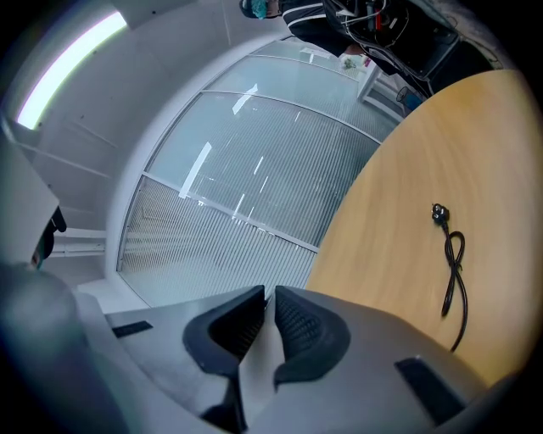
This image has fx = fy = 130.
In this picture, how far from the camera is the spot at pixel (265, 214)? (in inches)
30.0 in
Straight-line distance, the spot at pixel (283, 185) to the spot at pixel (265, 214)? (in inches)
8.4 in
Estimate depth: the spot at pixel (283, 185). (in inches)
30.5 in
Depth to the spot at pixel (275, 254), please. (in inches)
29.0 in
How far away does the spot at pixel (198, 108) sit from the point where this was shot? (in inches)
33.3 in
